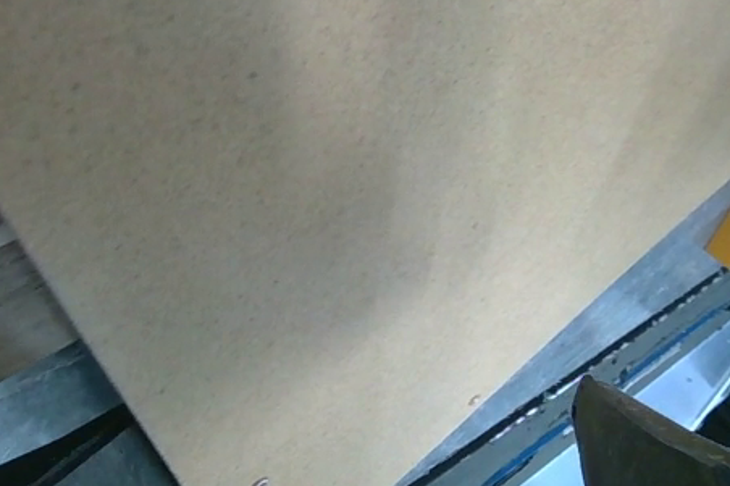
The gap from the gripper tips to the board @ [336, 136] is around six centimetres.
